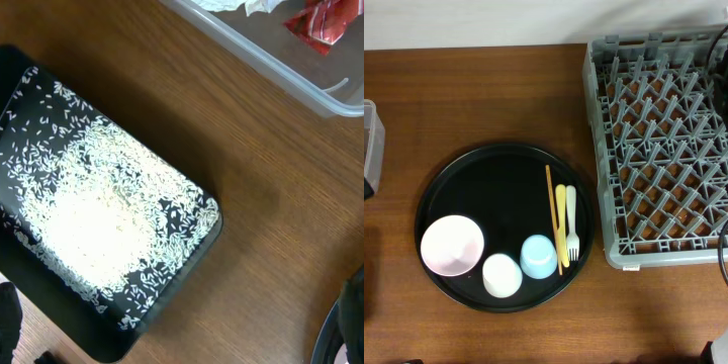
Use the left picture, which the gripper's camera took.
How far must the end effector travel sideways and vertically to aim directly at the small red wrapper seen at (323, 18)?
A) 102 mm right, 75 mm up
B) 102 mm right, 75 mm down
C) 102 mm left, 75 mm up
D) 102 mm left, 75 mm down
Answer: A
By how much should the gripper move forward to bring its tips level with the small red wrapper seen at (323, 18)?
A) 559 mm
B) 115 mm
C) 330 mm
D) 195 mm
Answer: D
